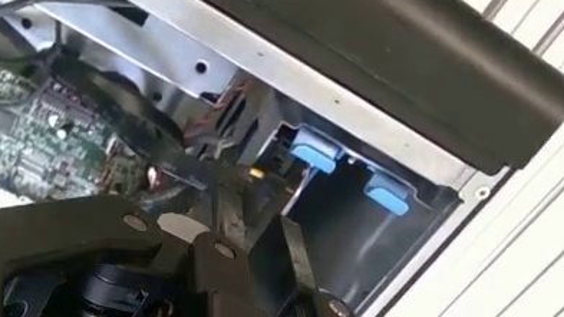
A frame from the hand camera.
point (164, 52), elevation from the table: 3.6 in.
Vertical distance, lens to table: 13.3 in.
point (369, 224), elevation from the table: 4.3 in.
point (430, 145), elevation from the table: 6.5 in.
